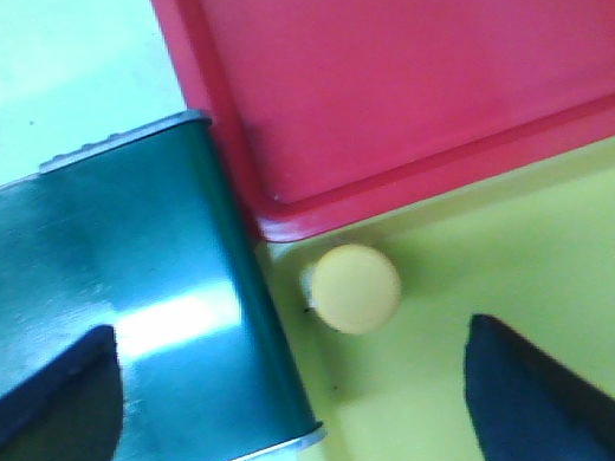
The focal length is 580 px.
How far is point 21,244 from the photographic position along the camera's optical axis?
26.1cm

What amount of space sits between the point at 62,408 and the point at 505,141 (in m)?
0.258

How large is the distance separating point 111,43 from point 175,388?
0.207 meters

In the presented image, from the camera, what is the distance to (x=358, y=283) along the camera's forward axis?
0.244m

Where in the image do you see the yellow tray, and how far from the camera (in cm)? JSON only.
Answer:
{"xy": [543, 255], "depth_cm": 31.5}

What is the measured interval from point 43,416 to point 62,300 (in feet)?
0.630

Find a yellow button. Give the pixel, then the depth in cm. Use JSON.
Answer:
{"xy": [351, 289], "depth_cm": 24.4}

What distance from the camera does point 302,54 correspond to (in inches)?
12.98

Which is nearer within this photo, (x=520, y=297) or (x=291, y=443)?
(x=291, y=443)

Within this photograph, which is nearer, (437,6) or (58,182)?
(58,182)

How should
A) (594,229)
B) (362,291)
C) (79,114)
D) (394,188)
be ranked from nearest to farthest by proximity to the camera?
(362,291), (394,188), (594,229), (79,114)

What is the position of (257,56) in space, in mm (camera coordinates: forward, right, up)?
(331, -29, 100)

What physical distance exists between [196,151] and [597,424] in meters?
0.212

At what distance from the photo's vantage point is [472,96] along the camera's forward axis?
322 millimetres

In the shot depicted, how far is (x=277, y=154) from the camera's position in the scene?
1.069ft

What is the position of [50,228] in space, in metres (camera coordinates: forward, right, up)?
(0.260, -0.116, 0.001)

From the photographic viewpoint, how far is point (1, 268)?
0.854 feet

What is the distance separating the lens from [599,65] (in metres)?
0.318

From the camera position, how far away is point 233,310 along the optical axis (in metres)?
0.255
